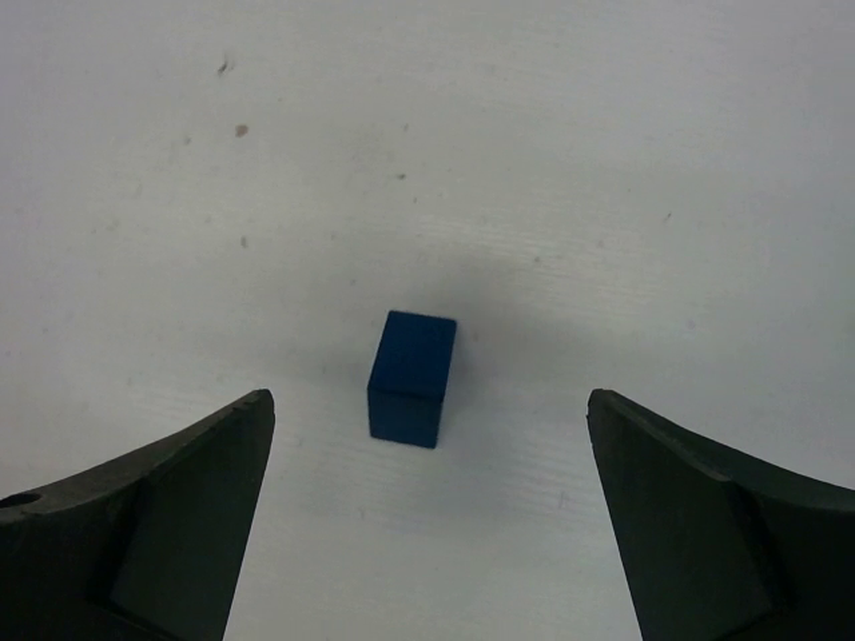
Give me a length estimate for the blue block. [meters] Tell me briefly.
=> The actual length of the blue block is close to 0.053 m.
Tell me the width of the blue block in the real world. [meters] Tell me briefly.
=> For the blue block, the width is 0.029 m.
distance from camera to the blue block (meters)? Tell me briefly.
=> The blue block sits 0.200 m from the camera.
